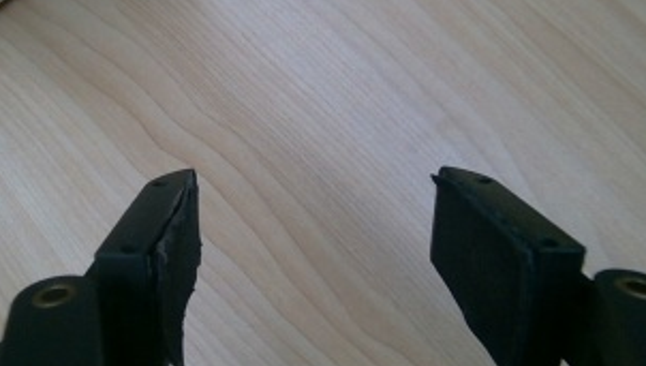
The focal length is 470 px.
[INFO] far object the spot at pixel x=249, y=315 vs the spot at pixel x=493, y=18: The spot at pixel x=493, y=18
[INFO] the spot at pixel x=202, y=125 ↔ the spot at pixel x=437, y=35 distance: 12.7 centimetres
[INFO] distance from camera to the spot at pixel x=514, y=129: 23.3 centimetres
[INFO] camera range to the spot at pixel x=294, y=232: 21.7 centimetres
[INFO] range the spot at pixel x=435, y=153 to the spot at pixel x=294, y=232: 7.8 centimetres
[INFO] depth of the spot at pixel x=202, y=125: 22.3 centimetres
